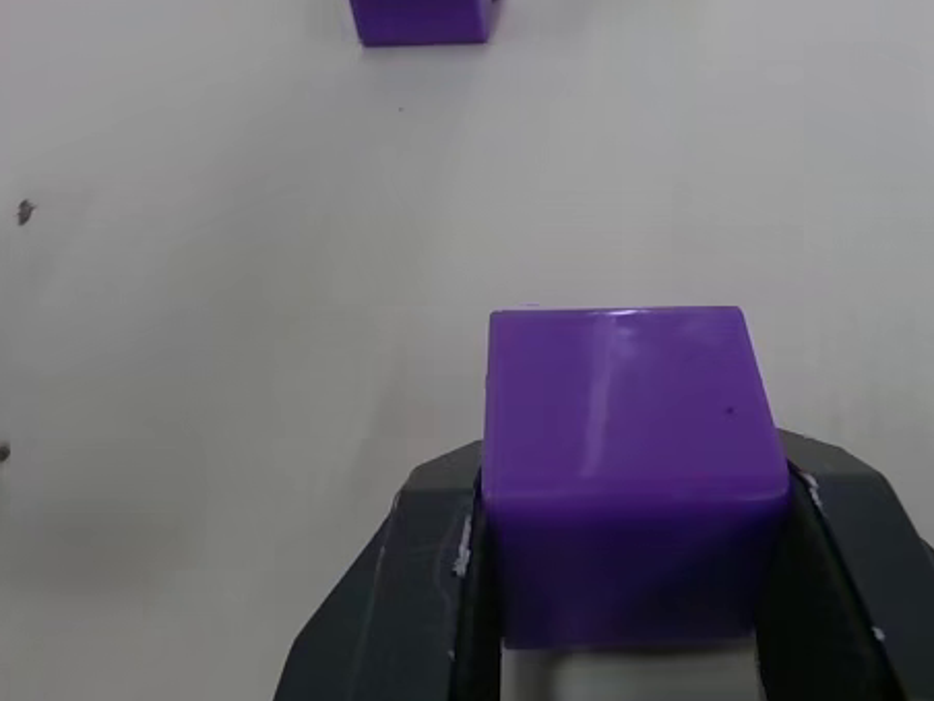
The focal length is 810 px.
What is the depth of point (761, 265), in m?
0.125
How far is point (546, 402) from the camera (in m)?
0.084
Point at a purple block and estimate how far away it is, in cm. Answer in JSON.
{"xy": [633, 468], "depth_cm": 7.8}
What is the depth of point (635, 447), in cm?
8.0
